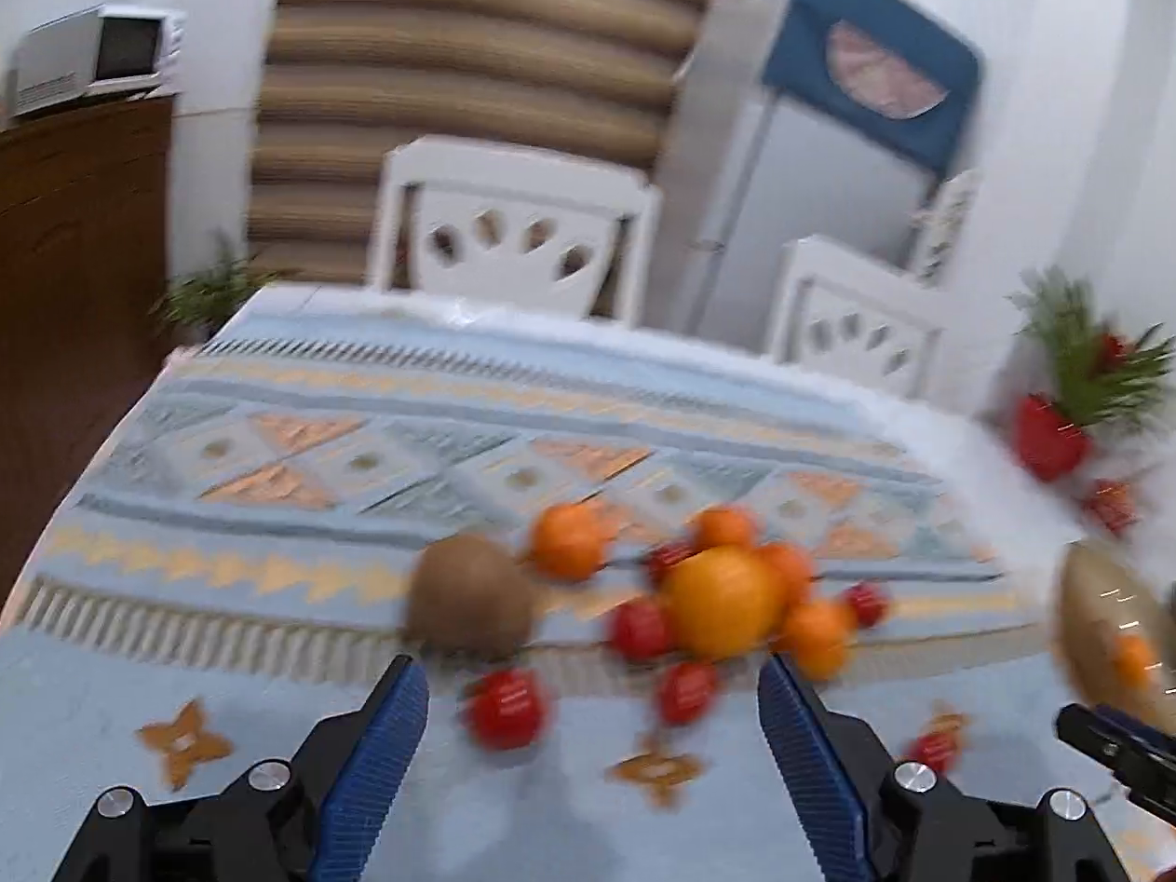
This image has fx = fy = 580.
**How far back from the lens is the kiwi (centimetres)?**
23.0 centimeters.

**4 centimeters of clearance, enough for the kiwi?**
No.

**In this picture, how far from the camera is the red tomato seen at (684,692) (centimetres)?**
24.4 centimeters.

**What's the distance to the red plant pot seen at (1052,448) from the camera position (centimetres)?**
69.1 centimeters.

**Measure the straight-line distance from the kiwi seen at (473,603) to the red plant pot seen at (1052,448). Report lengths in centimetres.**
92.0 centimeters.

